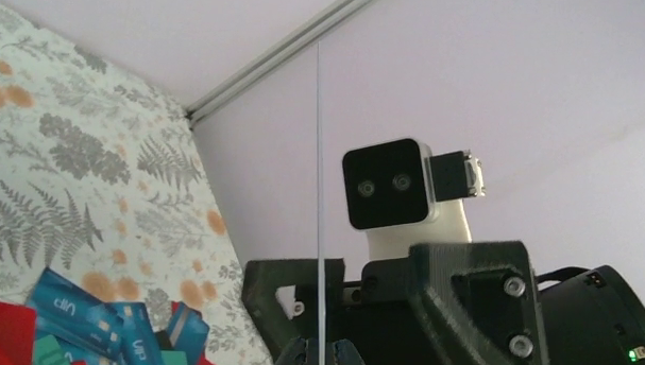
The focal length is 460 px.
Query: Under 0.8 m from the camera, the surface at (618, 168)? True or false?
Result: true
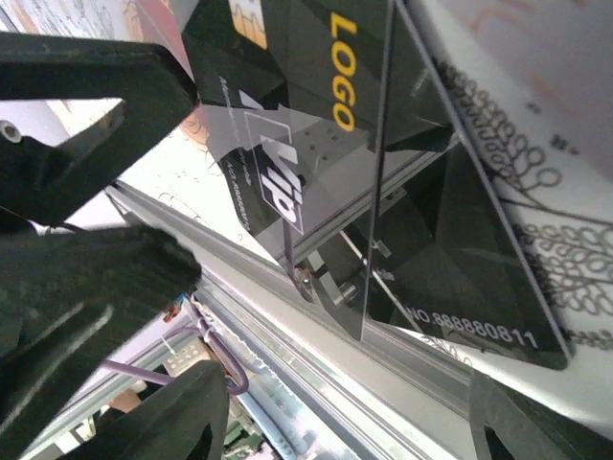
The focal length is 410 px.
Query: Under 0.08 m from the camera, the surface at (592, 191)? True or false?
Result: true
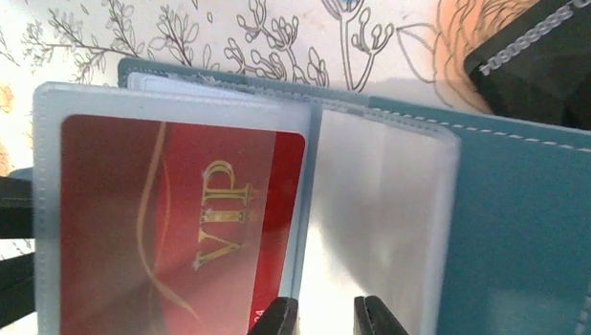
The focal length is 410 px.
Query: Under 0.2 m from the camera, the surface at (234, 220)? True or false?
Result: true
